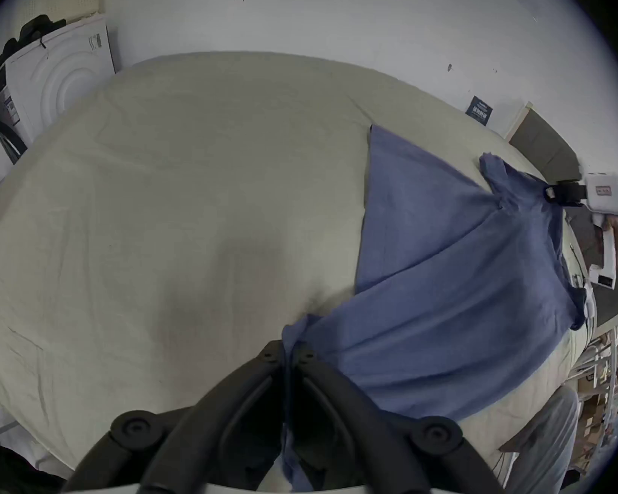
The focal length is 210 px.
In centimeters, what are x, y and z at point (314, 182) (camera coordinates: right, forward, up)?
(0.6, 19.4, 6.1)

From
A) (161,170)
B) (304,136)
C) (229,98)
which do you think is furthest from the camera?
(229,98)

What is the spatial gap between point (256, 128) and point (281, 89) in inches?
6.53

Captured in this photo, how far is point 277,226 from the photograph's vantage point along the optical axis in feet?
0.529

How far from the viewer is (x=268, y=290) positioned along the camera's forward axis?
0.454 feet

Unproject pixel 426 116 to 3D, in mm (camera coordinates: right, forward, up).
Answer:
(300, 421, 325)

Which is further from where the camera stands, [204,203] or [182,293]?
[204,203]

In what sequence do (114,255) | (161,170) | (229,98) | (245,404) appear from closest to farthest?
(245,404)
(114,255)
(161,170)
(229,98)

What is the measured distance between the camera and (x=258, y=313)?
0.131 meters

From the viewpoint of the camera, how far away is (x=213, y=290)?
0.130 m

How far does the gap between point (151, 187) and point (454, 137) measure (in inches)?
23.40

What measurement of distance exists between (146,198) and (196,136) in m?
0.101

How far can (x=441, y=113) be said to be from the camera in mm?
521

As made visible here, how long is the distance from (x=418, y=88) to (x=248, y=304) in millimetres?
1179

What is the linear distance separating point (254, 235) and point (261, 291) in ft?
0.141

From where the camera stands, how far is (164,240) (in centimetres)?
13.8

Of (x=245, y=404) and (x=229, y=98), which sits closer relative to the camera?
(x=245, y=404)

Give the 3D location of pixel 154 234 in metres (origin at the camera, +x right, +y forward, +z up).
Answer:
(-0.120, 0.138, 0.011)

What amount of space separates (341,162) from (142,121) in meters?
0.291

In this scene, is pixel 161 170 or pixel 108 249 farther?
pixel 161 170

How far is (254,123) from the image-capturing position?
0.761 feet

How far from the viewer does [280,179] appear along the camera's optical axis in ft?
0.613

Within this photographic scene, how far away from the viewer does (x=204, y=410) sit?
5.0 centimetres
